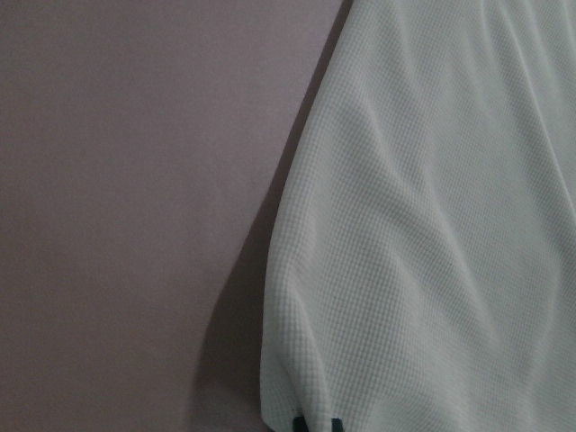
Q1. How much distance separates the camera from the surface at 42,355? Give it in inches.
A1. around 5 in

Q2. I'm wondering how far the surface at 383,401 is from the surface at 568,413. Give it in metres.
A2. around 0.15 m

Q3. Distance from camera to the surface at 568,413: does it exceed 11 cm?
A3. yes

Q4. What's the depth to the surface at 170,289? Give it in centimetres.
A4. around 15 cm

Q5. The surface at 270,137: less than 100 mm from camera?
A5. no

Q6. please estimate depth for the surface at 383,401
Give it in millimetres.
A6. around 175 mm

